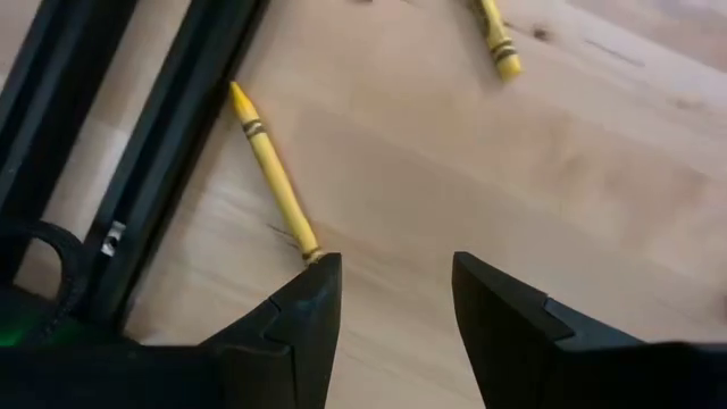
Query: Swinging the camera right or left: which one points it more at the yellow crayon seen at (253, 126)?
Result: Left.
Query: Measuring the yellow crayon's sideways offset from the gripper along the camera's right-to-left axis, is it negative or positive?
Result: Positive.
